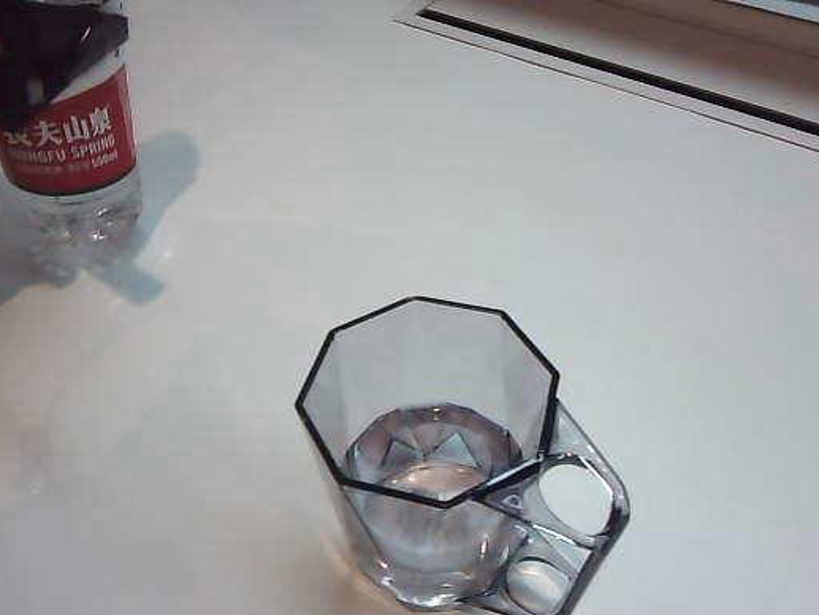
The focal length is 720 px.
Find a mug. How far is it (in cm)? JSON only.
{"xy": [433, 412], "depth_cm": 27.8}
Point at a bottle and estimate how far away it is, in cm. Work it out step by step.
Location: (70, 162)
Edges: (18, 191), (133, 149)
Size in pixels = √((133 − 18)² + (191 − 149)²) = 122 px
Real size ≈ 5.6 cm
Distance from the camera = focal length × real size / size in pixels = 720 × 5.6 / 122 = 33.0 cm
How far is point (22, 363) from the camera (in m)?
0.359
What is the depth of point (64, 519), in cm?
30.7
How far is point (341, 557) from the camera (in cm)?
29.6
